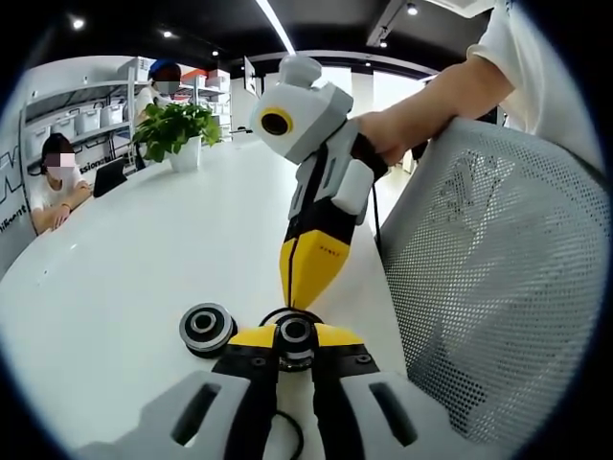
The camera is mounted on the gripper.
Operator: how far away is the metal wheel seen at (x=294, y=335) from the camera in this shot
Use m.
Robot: 0.118 m
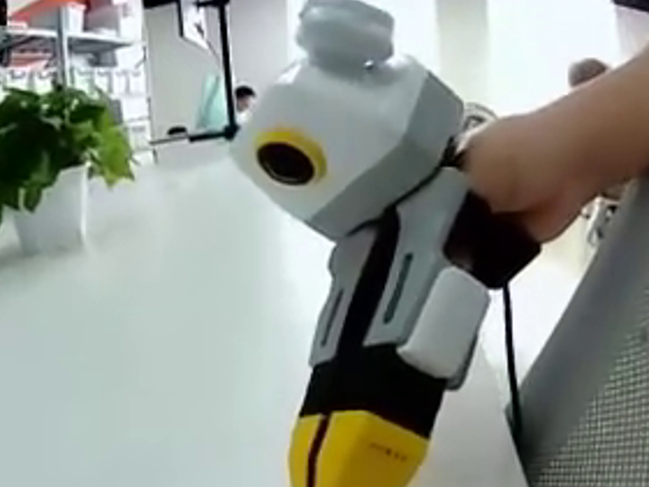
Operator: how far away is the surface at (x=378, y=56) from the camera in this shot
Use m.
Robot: 0.168 m
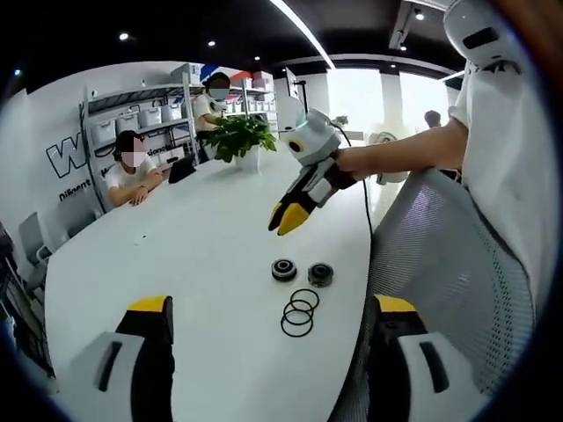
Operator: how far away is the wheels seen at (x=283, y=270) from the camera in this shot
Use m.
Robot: 0.296 m
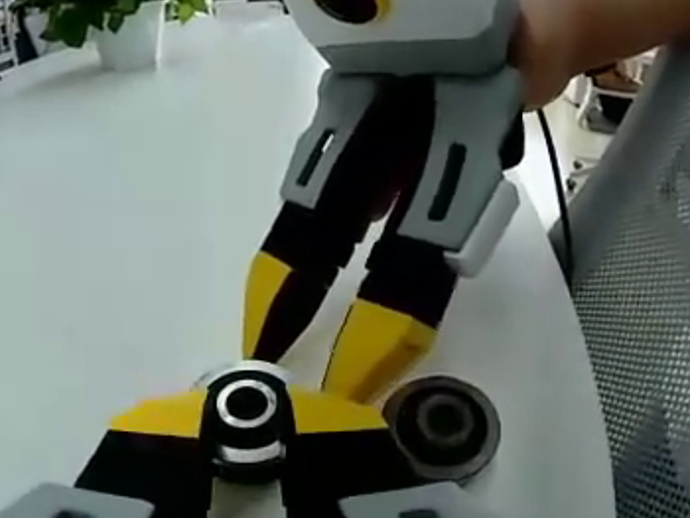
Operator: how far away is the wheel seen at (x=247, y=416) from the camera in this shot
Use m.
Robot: 0.125 m
